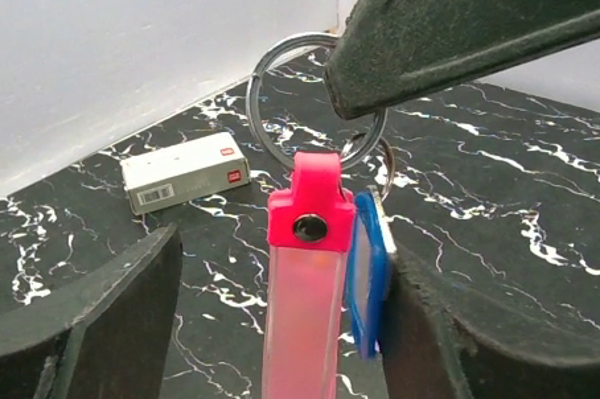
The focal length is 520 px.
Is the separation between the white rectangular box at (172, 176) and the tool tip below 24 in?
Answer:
Yes
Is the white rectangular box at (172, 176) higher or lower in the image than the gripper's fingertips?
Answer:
Higher
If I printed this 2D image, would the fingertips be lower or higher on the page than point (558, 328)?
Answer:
Higher
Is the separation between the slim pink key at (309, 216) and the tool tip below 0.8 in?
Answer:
No
